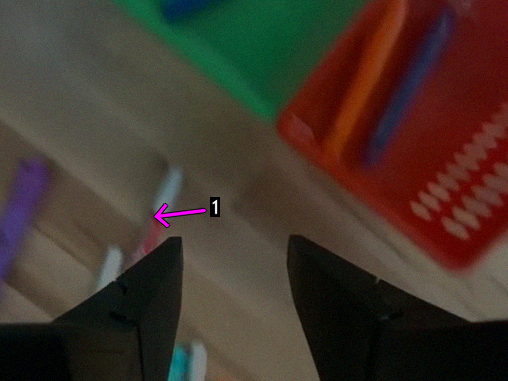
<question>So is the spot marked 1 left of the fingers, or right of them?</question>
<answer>left</answer>
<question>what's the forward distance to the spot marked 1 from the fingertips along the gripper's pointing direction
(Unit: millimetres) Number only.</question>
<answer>91</answer>
